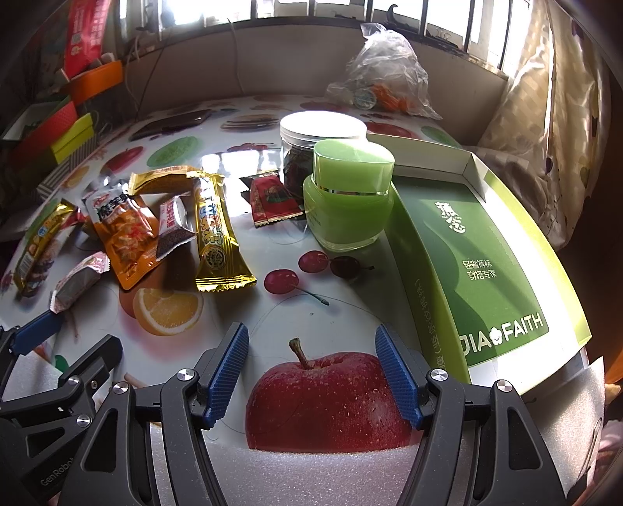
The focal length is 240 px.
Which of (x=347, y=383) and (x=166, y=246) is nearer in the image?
(x=347, y=383)

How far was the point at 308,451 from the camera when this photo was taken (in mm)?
87

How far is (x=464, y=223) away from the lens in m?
0.185

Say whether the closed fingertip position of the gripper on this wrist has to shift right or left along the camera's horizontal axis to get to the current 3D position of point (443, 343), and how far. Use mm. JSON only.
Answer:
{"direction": "right", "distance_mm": 62}

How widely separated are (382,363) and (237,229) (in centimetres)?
13.3

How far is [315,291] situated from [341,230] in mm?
40

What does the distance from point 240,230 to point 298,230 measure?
0.043 meters

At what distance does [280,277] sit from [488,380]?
0.483ft

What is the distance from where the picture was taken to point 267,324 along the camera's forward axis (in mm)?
128

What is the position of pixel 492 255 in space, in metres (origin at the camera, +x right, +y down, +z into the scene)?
(0.156, -0.008, 0.162)

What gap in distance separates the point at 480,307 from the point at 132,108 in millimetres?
841

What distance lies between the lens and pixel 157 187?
0.597 ft

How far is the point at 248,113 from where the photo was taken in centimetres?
36.7

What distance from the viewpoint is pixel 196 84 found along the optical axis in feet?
1.439

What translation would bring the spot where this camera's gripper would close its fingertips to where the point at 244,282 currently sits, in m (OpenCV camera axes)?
(-0.039, -0.026, 0.006)

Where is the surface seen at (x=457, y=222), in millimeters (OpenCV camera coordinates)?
(132, -38, 185)

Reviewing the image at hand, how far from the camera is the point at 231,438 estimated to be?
0.089 metres

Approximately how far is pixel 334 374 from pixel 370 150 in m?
0.127

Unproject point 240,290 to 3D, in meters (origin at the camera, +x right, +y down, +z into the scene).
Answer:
(-0.042, 0.015, 0.141)

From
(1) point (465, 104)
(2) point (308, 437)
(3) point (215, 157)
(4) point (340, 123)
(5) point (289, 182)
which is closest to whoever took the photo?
(2) point (308, 437)

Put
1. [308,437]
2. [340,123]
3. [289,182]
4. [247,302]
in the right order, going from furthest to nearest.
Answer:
[289,182]
[340,123]
[247,302]
[308,437]

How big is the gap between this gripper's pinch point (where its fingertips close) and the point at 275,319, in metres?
0.022

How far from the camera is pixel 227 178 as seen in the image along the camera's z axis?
216mm

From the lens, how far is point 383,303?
0.138 m

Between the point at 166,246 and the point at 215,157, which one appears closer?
the point at 166,246

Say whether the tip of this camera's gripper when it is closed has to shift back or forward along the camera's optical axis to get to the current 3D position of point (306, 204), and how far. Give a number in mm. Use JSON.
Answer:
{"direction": "forward", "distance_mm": 26}

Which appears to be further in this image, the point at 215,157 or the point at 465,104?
the point at 465,104
